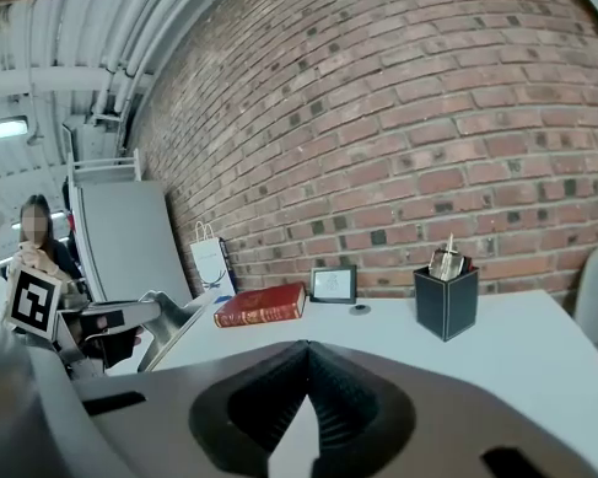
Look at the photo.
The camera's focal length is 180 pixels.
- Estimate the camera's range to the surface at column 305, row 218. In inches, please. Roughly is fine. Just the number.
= 23
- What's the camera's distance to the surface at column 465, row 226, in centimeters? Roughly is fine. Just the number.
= 34
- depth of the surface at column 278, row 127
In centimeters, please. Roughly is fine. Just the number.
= 57
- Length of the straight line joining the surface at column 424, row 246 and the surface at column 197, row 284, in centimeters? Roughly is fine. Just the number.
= 128
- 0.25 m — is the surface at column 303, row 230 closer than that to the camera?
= No.
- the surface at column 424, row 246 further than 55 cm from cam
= No.
